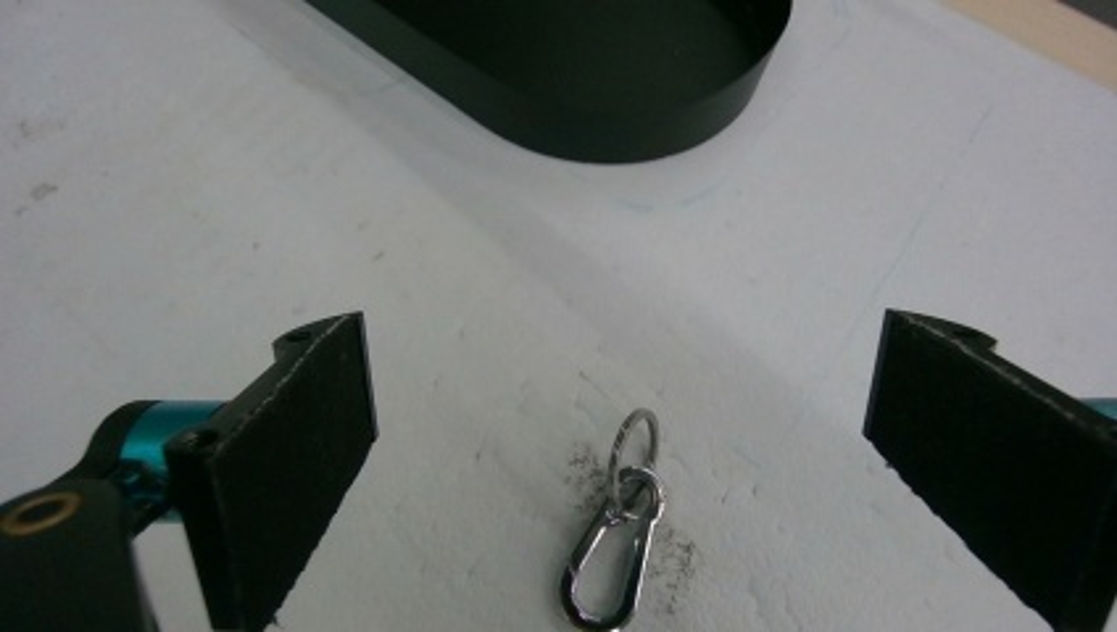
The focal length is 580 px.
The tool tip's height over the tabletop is 77 millimetres.
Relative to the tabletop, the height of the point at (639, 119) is 25 millimetres.
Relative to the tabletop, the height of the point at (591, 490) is 0 millimetres.
